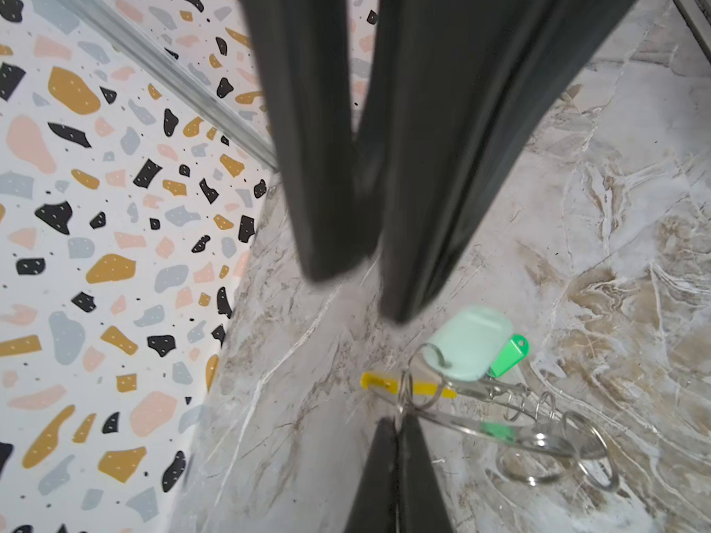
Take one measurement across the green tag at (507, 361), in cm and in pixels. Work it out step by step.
Physical span ≈ 4.5 cm
Edge pixels: (495, 377), (525, 338)
Apparent span = √((525 - 495)² + (377 - 338)²) = 49 px
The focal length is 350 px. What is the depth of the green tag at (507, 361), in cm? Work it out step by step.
Distance = focal length × physical span / apparent span = 350 × 4.5 / 49 = 32.1 cm
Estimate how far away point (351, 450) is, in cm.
38.4
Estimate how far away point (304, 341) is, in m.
0.498
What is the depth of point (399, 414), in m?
0.371
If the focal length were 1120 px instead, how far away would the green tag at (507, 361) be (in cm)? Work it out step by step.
Distance = focal length × physical span / apparent span = 1120 × 4.5 / 49 = 102.9 cm
